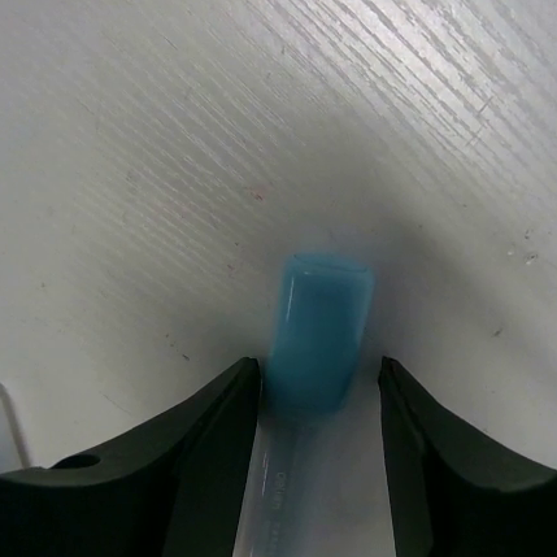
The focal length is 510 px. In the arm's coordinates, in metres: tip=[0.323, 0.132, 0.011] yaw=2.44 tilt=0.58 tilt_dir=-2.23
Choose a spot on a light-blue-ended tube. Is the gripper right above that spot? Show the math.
Light-blue-ended tube: pixel (325, 320)
Where the gripper would land: (319, 370)
Error right in the picture ≈ 0.003 m
Error up in the picture ≈ 0.018 m
Picture right, in the arm's axes = (cos(yaw), sin(yaw)) = (cos(2.44), sin(2.44)) = (-0.764, 0.645)
Picture up, in the arm's axes = (-sin(yaw), cos(yaw)) = (-0.645, -0.764)
Move = error right × picture right + error up × picture up = 0.003 × (-0.764, 0.645) + 0.018 × (-0.645, -0.764) = (-0.014, -0.012) m
Goal = tip + move = (0.323, 0.132) + (-0.014, -0.012) = (0.309, 0.120) m
Length of the move = √((-0.014)² + (-0.012)²) = 0.018 m
Lined up (within 0.02 m)? 0.018 < 0.02, so yes
